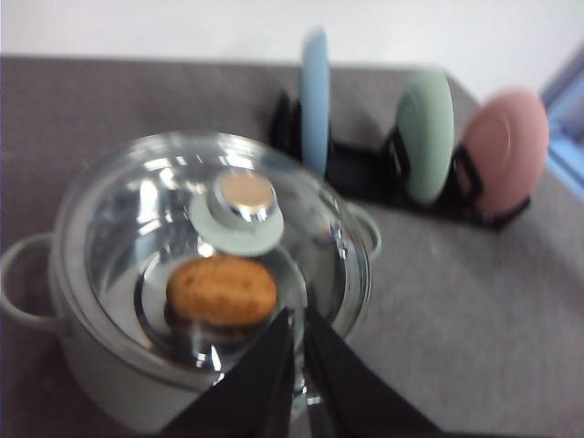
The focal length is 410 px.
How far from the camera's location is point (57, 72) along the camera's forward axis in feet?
1.95

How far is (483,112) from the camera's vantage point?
0.65 m

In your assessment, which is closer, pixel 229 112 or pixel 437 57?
pixel 229 112

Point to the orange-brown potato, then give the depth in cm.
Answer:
(222, 289), 34.6 cm

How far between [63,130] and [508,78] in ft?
4.17

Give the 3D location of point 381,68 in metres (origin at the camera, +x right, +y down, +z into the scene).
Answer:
(0.184, -0.354, 0.982)

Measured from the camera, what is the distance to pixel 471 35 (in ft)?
3.45

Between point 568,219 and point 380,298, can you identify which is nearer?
point 380,298

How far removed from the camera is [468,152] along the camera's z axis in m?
0.68

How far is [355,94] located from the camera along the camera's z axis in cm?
85.3

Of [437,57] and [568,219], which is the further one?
[437,57]

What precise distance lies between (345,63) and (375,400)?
37.04 inches

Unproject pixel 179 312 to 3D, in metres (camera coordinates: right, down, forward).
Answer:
(-0.106, 0.080, 0.355)

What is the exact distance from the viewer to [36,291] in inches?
15.46

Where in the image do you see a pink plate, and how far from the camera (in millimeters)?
(503, 150), 590 millimeters

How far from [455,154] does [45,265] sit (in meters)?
0.61

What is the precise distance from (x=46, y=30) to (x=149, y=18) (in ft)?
0.47

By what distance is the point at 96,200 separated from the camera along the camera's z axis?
31.9cm

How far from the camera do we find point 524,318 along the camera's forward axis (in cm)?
59.2
